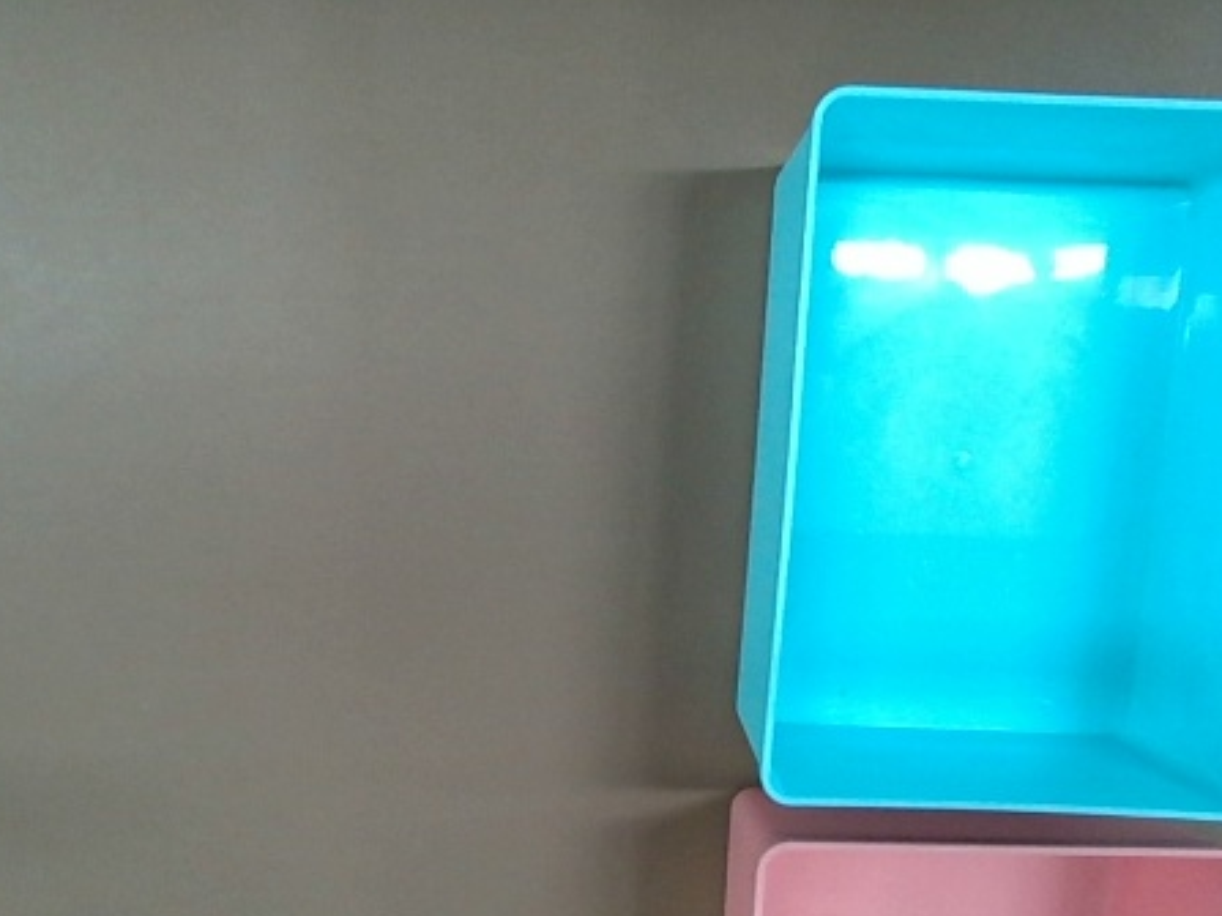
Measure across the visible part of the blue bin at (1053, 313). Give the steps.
Physical size ≈ 32.4 cm
Opposite edges: (1021, 809), (1074, 97)
Size in pixels = √((1074 − 1021)² + (809 − 97)²) = 714 px
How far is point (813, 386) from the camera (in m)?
0.566
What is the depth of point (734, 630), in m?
0.581
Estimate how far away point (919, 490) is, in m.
0.572
